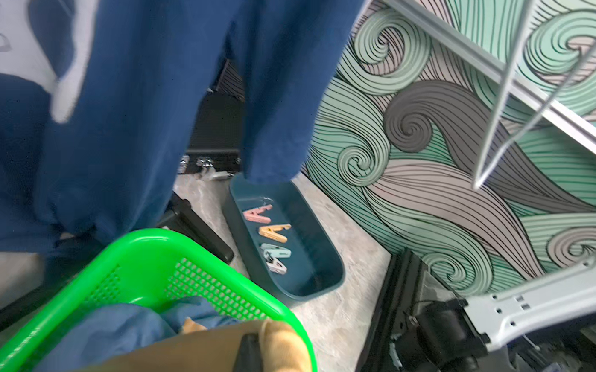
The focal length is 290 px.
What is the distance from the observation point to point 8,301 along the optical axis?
0.925ft

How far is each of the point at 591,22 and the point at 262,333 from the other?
2.445 ft

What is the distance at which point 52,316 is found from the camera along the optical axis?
226mm

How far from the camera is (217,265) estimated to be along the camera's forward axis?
0.351m

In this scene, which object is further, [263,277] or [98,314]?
[263,277]

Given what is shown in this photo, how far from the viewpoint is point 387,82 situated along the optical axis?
0.705 metres

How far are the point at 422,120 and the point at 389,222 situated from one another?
262 mm

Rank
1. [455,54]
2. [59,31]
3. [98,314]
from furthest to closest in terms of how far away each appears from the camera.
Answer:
[455,54], [98,314], [59,31]

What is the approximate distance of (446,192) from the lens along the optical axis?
736 millimetres

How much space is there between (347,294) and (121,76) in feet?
1.712

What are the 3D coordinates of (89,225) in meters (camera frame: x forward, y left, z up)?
(0.308, 0.245, -0.044)

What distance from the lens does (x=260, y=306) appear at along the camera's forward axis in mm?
350

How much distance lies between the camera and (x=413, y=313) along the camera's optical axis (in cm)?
64.7

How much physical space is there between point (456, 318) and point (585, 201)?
1.290 ft

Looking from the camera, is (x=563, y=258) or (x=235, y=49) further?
(x=563, y=258)

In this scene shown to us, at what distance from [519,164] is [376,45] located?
0.379m

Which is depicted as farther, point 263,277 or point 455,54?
point 455,54

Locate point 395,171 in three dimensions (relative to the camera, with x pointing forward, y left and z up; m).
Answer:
(0.768, -0.239, 0.034)

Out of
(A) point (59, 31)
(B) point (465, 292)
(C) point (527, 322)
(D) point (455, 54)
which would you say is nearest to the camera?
(A) point (59, 31)

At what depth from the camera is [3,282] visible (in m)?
0.288

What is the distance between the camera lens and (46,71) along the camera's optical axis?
0.697 feet

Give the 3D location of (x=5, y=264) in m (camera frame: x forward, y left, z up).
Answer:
(0.298, 0.347, -0.087)

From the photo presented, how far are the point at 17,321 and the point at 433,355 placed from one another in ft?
1.763
